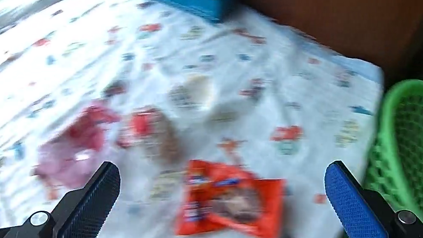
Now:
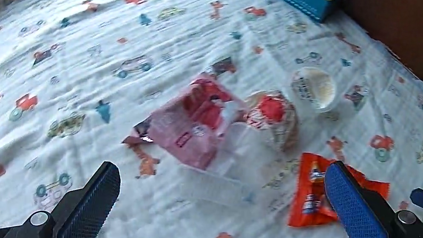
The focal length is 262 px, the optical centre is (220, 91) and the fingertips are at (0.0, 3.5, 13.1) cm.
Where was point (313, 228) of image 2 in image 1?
[206, 235]
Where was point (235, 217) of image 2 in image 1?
[127, 230]
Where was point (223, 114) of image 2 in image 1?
[108, 135]
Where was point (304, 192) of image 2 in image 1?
[188, 200]
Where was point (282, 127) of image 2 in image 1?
[154, 139]
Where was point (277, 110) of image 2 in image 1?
[144, 125]
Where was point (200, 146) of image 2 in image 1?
[80, 169]
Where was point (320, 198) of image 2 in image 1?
[208, 204]
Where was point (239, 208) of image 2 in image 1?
[129, 222]
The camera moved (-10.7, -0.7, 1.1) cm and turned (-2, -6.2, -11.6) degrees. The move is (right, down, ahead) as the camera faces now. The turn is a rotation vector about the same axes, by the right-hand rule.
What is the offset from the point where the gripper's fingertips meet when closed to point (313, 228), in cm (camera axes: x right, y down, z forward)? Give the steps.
Match in image 1: (206, 235)
Lens distortion: too large to triangulate
Depth ≈ 22.3 cm
Right of the camera ≈ 9.3 cm
Down from the camera ≈ 13.6 cm
Offset = (right, down, depth) − fingertips = (9.3, 13.6, 22.3) − (0.0, 3.5, 13.1) = (9.3, 10.1, 9.2) cm
Between the fingers? no
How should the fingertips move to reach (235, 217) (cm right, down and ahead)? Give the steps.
Match in image 1: (127, 230)
Lens distortion: too large to triangulate
Depth ≈ 22.6 cm
Right of the camera ≈ 1.4 cm
Down from the camera ≈ 11.9 cm
Offset = (right, down, depth) − fingertips = (1.4, 11.9, 22.6) − (0.0, 3.5, 13.1) = (1.4, 8.4, 9.5) cm
Between the fingers? no
